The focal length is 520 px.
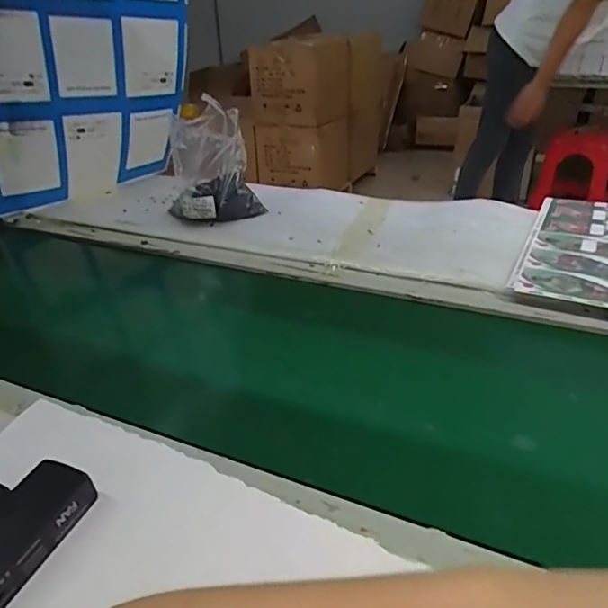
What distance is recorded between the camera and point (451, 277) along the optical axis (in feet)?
2.04

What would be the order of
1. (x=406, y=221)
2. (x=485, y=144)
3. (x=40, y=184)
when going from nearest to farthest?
(x=406, y=221)
(x=40, y=184)
(x=485, y=144)

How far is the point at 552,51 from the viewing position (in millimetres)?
1773

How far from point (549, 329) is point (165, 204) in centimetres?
67.2

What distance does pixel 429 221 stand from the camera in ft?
2.51

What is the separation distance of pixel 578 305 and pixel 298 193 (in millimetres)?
502

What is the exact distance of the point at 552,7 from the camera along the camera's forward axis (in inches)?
70.15

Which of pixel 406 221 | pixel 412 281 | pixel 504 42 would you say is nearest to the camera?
pixel 412 281

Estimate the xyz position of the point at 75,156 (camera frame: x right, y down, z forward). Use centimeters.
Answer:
(-39.2, -25.3, 88.8)

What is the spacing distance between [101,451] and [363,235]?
1.586 ft

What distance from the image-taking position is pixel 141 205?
36.30 inches

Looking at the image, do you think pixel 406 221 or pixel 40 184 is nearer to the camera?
pixel 406 221

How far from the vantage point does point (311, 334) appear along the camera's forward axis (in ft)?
2.47

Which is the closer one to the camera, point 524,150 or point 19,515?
point 19,515

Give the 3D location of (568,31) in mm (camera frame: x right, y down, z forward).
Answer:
(870, -897, 1705)

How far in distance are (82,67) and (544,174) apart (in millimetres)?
2286

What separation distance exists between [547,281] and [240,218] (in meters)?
0.47

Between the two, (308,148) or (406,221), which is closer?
(406,221)

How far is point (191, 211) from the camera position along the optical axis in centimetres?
81.5

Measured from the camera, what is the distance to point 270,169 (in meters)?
2.60

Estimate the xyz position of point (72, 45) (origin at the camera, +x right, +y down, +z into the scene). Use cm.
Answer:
(-34.3, -38.3, 76.9)

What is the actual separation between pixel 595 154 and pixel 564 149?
13.2 centimetres

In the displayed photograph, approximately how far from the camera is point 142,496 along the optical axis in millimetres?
378
